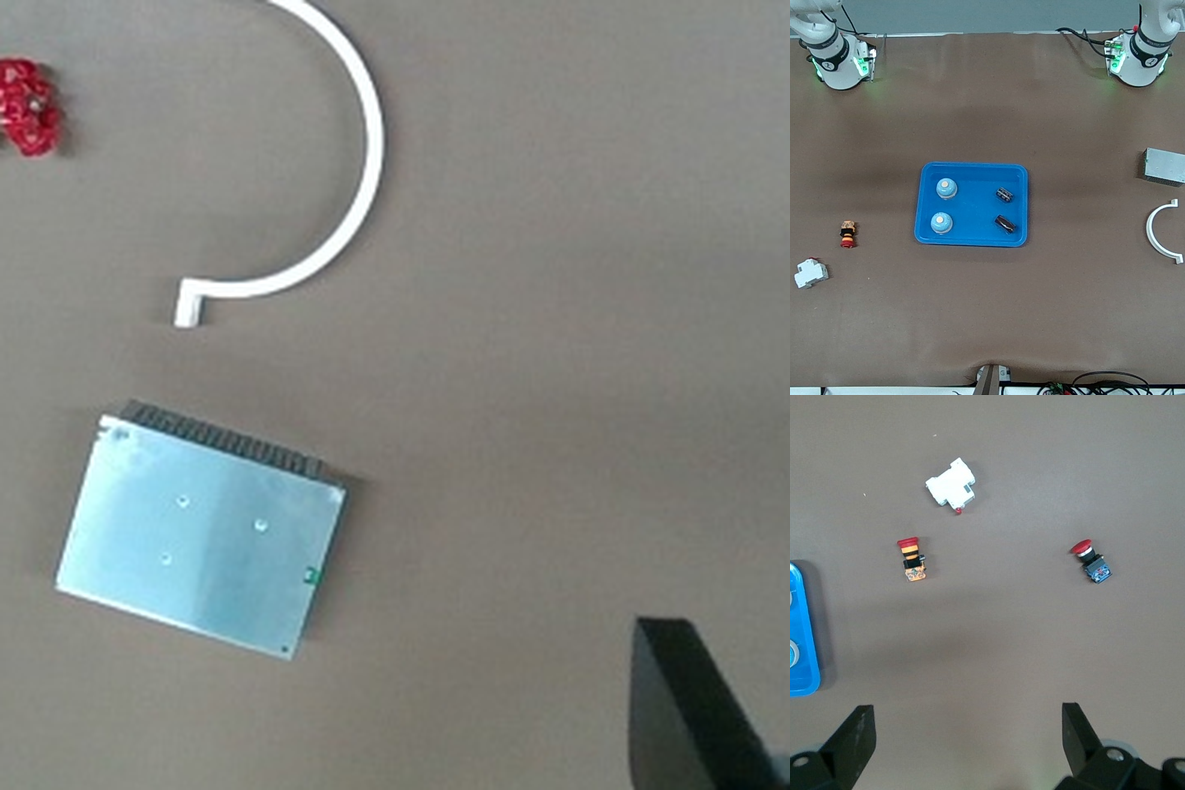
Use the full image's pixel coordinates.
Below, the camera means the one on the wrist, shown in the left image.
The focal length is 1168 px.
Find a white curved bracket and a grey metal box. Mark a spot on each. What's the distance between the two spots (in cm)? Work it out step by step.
White curved bracket: pixel (373, 127), depth ≈ 58.7 cm
Grey metal box: pixel (203, 538), depth ≈ 59.8 cm
Offset in the image plane ≈ 22.8 cm
Depth offset = 59.8 - 58.7 = 1.1 cm
Straight-line distance = √(offset in the image plane² + depth offset²) = √(22.8² + 1.1²) = 22.8 cm
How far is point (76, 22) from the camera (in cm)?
60.2
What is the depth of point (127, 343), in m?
0.623
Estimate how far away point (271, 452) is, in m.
0.620
